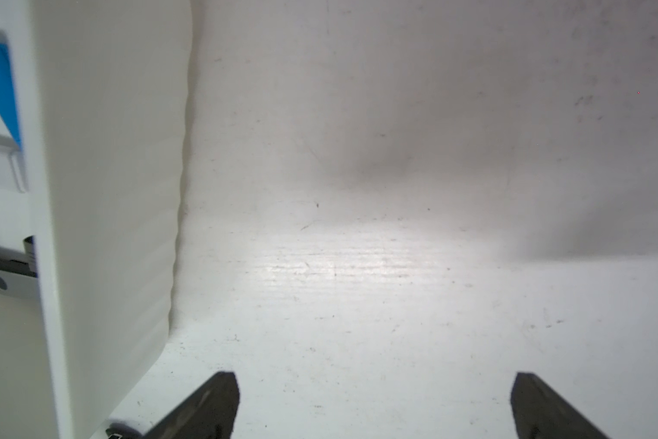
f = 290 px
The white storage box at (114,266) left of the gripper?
Yes
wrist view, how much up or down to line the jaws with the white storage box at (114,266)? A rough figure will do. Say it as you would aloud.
Twenty-five millimetres up
